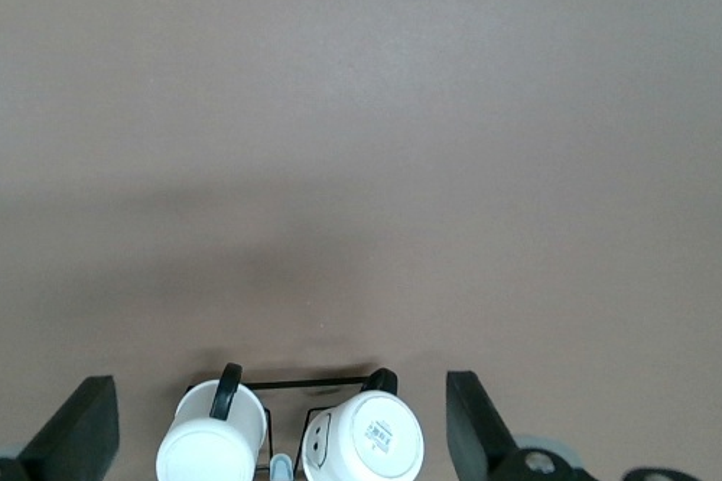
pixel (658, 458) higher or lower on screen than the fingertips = Lower
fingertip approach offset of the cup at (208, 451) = 297 mm
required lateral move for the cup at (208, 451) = Left
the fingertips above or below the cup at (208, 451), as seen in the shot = Above
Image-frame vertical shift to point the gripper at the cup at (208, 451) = Down
